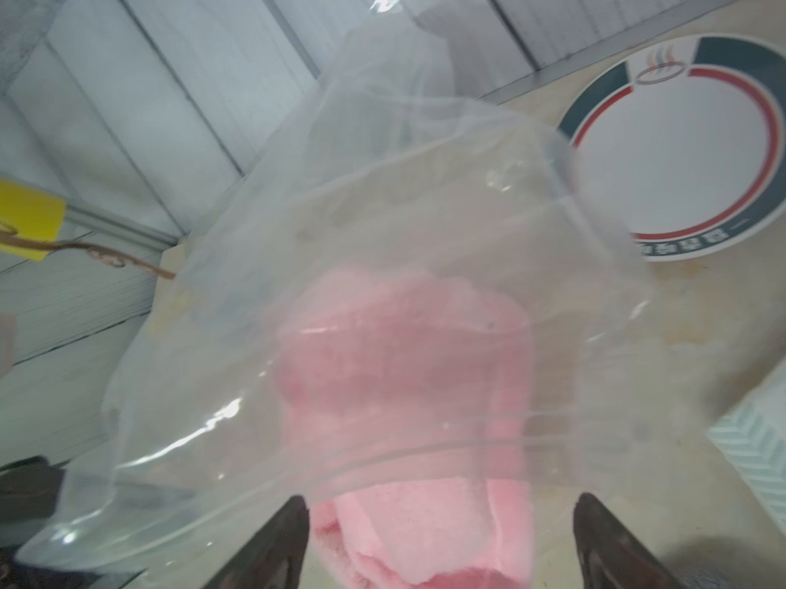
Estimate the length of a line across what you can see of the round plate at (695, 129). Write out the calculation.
Actual span ~ 16.8 cm
Edges: (642, 50), (759, 230)
Span in pixels = sqrt((759 - 642)**2 + (230 - 50)**2) = 215 px
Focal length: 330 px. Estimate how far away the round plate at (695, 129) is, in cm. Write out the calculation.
Distance = focal length * actual span / span in pixels = 330 * 16.8 / 215 = 25.8 cm
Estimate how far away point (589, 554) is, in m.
0.081
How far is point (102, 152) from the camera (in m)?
0.450
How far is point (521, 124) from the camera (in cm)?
30.6
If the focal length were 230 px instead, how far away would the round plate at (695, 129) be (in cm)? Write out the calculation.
Distance = focal length * actual span / span in pixels = 230 * 16.8 / 215 = 18.0 cm
